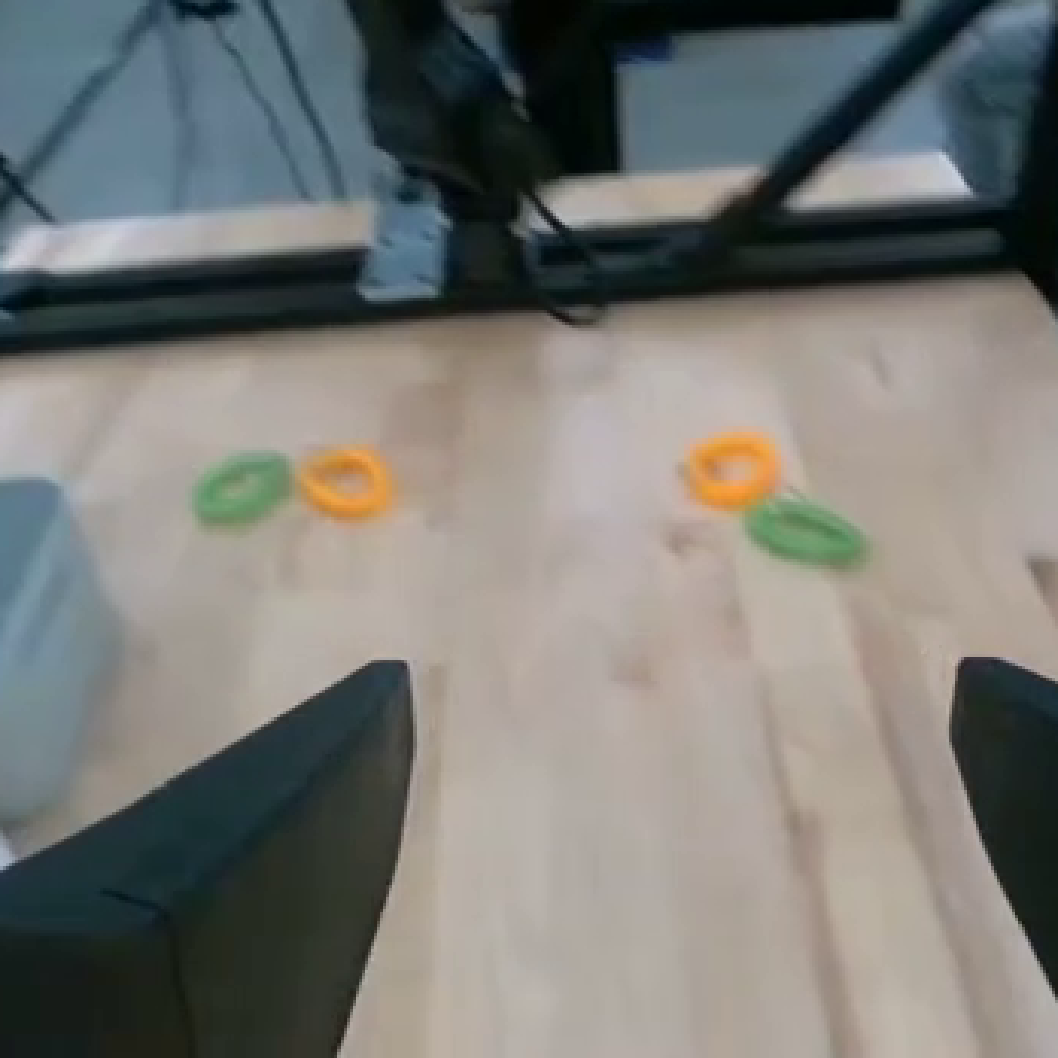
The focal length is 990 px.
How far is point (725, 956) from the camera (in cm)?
35.4
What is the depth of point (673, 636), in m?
0.46
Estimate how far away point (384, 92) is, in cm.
56.1
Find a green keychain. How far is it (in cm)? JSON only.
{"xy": [247, 484], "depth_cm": 54.7}
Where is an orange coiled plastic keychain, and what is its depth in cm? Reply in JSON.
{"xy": [348, 463], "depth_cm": 55.3}
